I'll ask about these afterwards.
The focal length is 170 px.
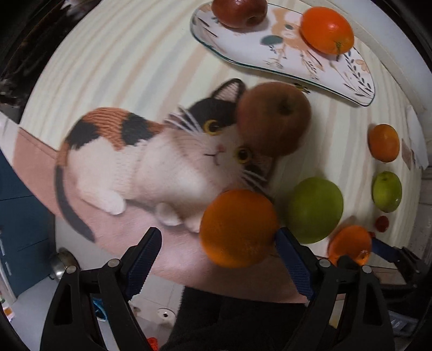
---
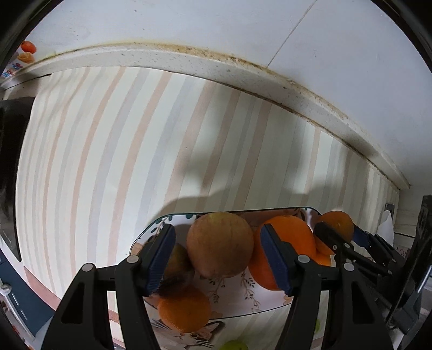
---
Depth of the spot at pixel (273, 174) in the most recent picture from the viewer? 206 mm
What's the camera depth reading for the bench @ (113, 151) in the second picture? 179 mm
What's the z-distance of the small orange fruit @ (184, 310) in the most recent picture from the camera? 134 mm
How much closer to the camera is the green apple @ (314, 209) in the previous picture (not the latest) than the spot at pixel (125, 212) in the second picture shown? 71 mm
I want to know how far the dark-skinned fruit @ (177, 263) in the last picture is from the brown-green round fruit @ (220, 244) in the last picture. 43 mm
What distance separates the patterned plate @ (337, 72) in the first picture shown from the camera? 147 mm
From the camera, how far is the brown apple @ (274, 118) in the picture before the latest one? 98 mm
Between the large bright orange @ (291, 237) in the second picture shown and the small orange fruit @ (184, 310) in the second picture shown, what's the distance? 134 mm
